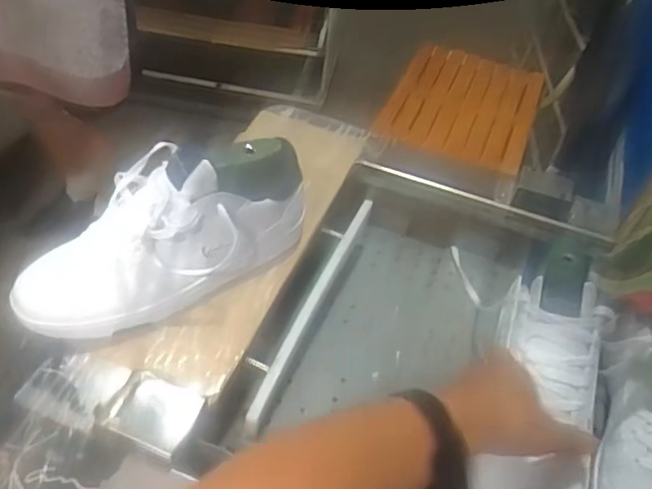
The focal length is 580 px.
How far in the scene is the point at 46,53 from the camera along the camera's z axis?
1.162 metres

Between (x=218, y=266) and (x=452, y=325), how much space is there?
280mm

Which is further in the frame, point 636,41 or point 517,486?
point 636,41

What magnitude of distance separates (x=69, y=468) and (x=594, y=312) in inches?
18.42

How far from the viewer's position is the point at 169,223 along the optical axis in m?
0.529

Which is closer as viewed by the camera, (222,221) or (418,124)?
(222,221)

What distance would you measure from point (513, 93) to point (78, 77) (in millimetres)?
904

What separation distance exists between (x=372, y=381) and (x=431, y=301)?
0.470 feet

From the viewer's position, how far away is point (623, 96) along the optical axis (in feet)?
2.854

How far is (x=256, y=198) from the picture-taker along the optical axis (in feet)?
1.917

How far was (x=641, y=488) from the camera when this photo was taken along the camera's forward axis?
46.5 cm

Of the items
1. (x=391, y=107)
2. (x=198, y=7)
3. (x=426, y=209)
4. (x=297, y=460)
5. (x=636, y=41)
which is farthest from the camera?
(x=198, y=7)

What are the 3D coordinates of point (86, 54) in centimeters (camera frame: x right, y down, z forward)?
(-48.0, -38.2, 116.4)

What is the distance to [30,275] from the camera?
20.89 inches

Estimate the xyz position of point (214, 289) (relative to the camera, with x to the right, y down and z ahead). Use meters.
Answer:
(-0.112, 0.045, 0.583)

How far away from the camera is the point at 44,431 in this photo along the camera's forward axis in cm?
48.2

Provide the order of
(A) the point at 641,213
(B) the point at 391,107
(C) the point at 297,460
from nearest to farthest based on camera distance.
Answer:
(C) the point at 297,460
(A) the point at 641,213
(B) the point at 391,107

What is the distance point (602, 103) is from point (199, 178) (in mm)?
713

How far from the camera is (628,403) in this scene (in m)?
0.507

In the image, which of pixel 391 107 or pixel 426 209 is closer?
pixel 426 209

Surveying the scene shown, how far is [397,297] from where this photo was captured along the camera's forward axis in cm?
70.0

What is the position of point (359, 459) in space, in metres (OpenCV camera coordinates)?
(0.017, 0.110, 0.297)

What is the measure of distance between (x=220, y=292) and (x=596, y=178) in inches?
24.11
